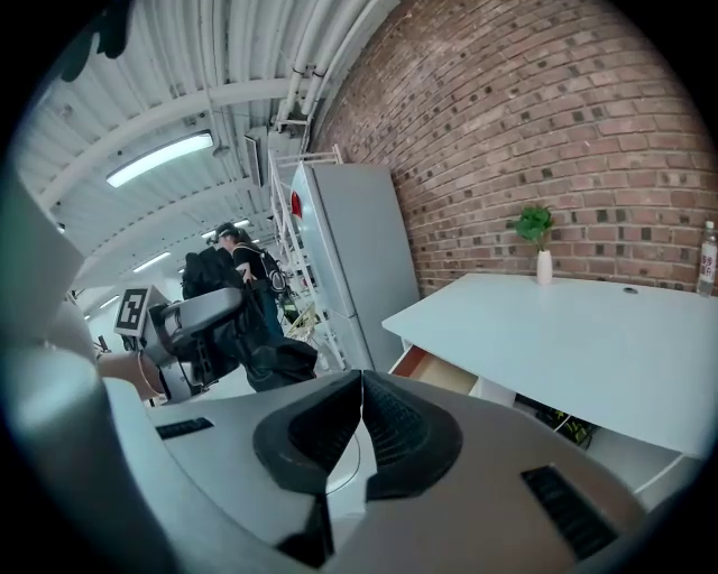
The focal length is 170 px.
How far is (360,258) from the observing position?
2.956 feet

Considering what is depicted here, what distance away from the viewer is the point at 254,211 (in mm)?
3978

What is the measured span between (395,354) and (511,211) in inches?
40.61

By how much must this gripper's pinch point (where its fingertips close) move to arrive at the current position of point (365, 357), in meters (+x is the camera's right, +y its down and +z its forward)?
(0.027, 0.358, 0.865)

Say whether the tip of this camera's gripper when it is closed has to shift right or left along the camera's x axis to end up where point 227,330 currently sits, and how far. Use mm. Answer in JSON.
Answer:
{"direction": "left", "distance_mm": 147}

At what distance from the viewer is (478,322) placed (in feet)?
1.39

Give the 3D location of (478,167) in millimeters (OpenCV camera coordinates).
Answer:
(522, -544, 572)

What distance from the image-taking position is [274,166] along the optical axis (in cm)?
106.9

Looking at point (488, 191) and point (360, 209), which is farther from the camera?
point (360, 209)

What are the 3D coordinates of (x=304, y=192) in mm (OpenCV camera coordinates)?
(-296, -500, 782)

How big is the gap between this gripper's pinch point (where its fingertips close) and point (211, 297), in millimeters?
170

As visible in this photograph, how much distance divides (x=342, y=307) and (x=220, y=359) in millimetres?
744

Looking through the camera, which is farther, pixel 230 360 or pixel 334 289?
pixel 334 289

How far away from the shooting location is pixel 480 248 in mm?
726

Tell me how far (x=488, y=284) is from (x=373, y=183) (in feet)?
2.68

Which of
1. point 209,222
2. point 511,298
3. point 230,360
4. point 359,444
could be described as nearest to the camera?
point 230,360

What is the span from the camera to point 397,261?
102.9cm

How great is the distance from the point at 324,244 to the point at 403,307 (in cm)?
63.1

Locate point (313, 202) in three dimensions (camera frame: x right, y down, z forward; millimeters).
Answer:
(-232, -417, 746)

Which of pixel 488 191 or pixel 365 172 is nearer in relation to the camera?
pixel 488 191

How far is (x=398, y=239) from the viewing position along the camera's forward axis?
102.3cm

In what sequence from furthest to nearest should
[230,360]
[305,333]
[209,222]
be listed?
[209,222]
[305,333]
[230,360]

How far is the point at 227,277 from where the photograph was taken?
0.600 ft

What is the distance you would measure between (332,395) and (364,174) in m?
1.07

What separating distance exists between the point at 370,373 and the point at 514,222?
0.84 meters

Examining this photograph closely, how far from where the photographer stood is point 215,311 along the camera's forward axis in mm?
147

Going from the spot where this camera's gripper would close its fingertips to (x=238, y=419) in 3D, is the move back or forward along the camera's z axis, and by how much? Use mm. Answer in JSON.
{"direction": "back", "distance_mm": 59}
